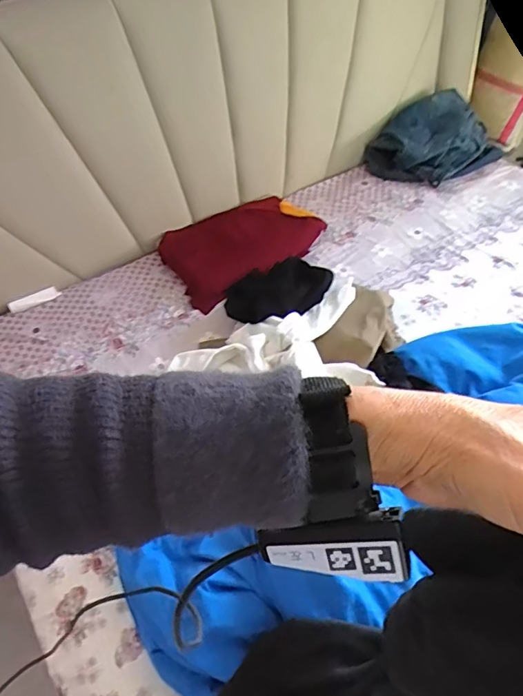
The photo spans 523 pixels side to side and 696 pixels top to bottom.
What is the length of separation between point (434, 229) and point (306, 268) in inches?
19.14

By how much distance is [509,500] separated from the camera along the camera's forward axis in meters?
0.178

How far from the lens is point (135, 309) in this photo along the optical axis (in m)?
1.262

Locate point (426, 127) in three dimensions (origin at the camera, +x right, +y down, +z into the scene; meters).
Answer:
(0.529, -0.708, 1.537)

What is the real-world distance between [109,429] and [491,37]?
6.585 feet

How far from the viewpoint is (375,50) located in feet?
4.741

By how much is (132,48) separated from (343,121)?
2.707 feet

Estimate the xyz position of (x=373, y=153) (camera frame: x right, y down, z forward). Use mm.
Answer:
(376, -654, 1611)

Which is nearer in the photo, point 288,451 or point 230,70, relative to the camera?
point 288,451

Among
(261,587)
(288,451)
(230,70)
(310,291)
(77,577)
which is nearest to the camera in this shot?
(288,451)

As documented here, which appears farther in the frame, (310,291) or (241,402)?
(310,291)

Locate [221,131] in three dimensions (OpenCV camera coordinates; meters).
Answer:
(-0.110, -0.589, 1.308)

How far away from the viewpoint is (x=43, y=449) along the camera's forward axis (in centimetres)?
18.8

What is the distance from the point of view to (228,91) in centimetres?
128.1

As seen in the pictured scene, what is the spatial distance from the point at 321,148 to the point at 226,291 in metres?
0.634

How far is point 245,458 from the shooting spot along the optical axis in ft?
0.648

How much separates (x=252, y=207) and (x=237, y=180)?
9.8cm

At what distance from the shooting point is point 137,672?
0.711 meters

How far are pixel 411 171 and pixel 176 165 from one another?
2.506 ft

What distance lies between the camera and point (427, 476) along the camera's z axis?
0.662ft

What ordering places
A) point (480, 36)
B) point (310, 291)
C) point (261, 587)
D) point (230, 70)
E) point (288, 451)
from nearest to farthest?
point (288, 451), point (261, 587), point (310, 291), point (230, 70), point (480, 36)

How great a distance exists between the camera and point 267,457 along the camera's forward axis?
7.74 inches

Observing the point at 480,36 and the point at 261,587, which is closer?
the point at 261,587
